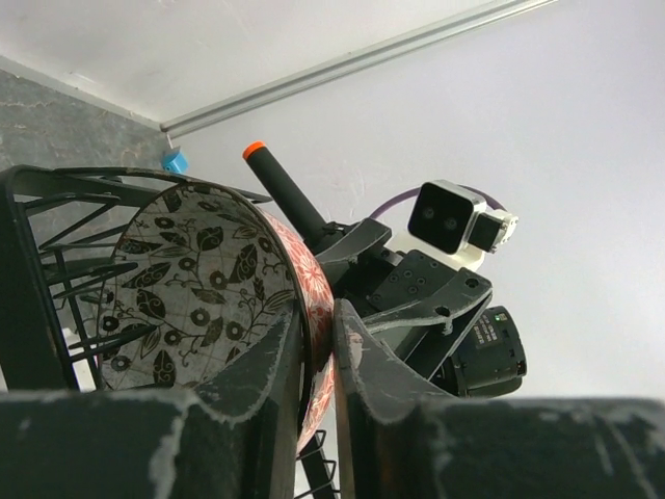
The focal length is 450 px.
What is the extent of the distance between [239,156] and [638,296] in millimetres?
787

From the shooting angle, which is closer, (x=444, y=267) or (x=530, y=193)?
(x=444, y=267)

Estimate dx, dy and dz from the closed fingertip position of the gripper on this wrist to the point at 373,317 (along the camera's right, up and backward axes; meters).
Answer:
(0.024, -0.012, -0.058)

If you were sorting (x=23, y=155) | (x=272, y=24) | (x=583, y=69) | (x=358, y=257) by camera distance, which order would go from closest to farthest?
1. (x=358, y=257)
2. (x=23, y=155)
3. (x=272, y=24)
4. (x=583, y=69)

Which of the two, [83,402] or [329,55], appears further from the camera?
[329,55]

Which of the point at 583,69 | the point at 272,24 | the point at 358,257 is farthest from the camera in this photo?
the point at 583,69

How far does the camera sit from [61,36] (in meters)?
0.500

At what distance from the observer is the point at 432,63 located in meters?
0.832

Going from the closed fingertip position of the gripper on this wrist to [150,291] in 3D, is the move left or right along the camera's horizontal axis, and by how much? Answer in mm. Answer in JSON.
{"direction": "left", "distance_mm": 69}

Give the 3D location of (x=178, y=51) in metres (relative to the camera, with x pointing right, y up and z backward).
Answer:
(-0.216, 0.277, -0.619)

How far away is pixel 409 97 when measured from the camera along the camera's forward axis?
83.9 cm

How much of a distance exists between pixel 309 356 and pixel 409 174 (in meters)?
0.755

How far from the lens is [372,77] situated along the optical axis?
2.767 ft

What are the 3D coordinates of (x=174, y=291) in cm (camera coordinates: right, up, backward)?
(-6.5, -1.7, -18.1)

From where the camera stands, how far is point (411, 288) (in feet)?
0.921

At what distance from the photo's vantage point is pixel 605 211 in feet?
2.690

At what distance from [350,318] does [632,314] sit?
89.5 cm

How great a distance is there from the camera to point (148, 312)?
0.595 feet

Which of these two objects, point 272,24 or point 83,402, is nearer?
point 83,402

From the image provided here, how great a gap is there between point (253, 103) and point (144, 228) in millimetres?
735

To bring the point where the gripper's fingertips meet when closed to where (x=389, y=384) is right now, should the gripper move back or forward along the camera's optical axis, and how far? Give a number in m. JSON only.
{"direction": "back", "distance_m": 0.071}

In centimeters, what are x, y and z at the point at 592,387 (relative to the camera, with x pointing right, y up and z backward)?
(48.4, -25.6, -83.9)

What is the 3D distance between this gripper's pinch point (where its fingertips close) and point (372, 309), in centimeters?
12.7

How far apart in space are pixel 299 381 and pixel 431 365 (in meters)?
0.149

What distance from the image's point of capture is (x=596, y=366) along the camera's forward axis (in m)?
0.837

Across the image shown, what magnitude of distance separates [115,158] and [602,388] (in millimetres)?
922

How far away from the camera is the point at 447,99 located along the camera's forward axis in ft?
2.735
